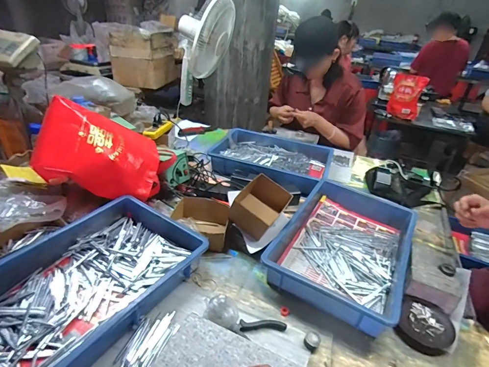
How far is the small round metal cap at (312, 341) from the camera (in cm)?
58.6
